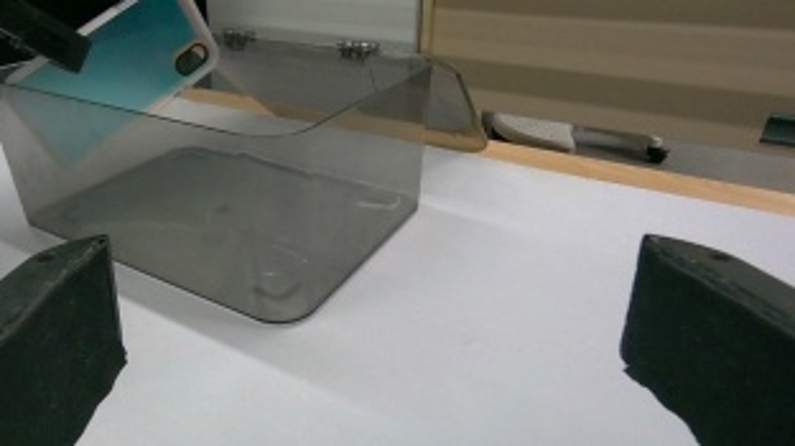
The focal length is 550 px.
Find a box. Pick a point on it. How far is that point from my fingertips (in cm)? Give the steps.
Where the fingertips would meet: at (365, 263), depth: about 11.2 cm
Box: at (250, 189), depth: about 23.7 cm
Ahead = object depth - fingertip depth = 23.7 - 11.2 = 12.5 cm
Right of the fingertips: about -3.9 cm
Down from the fingertips: about -2.2 cm
Straight-line distance = sqrt(ahead^2 + right^2 + down^2) = sqrt(12.5^2 + (-3.9)^2 + (-2.2)^2) = 13.3 cm
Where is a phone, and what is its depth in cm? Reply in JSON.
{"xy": [154, 54], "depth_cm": 38.8}
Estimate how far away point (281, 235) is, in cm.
24.8
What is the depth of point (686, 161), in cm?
182.0
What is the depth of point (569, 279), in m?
0.301
